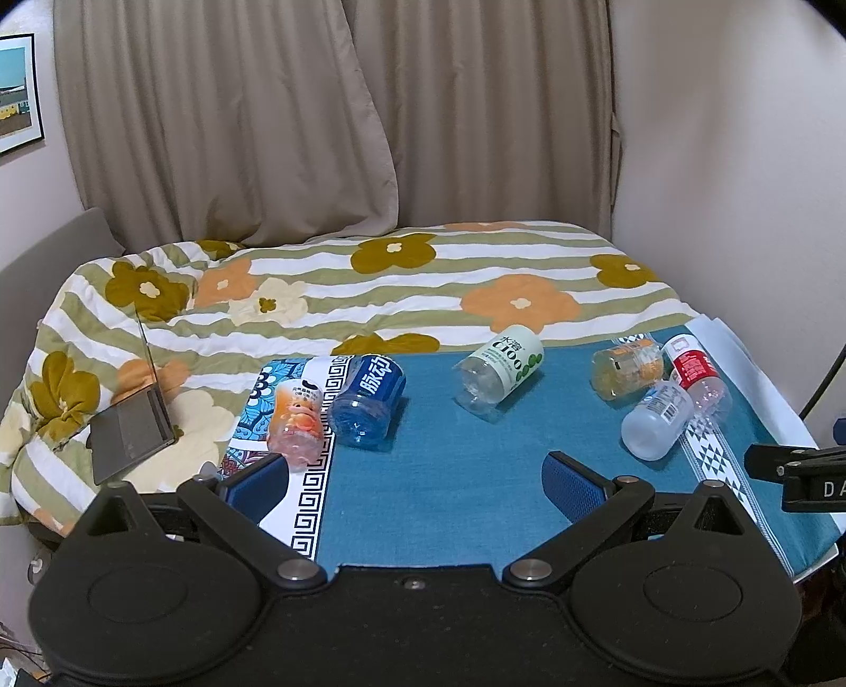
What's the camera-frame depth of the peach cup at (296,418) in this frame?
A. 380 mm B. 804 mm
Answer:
A
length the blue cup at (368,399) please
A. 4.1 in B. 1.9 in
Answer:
A
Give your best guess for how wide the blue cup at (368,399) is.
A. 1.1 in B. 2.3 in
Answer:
B
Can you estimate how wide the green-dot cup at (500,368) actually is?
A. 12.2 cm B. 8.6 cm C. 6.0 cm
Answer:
C
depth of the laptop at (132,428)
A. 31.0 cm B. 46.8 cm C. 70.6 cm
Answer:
C
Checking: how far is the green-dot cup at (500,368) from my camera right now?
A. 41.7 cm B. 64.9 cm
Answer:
A
